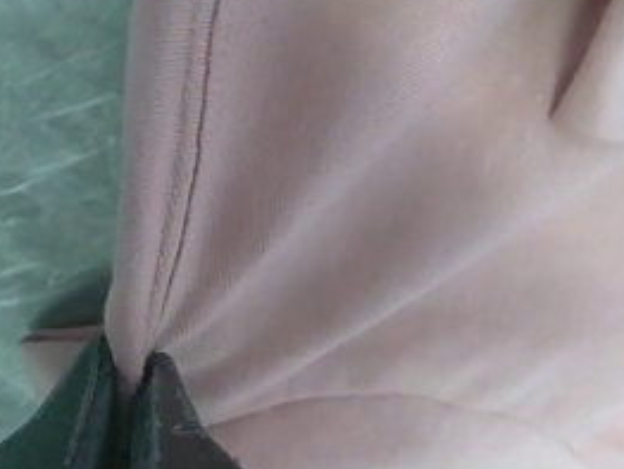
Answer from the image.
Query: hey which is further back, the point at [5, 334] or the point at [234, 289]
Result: point at [5, 334]
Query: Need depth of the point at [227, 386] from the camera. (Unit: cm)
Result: 21.6
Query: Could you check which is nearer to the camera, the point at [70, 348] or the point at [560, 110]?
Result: point at [560, 110]
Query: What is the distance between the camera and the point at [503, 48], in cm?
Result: 18.5
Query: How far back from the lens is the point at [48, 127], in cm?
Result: 19.4
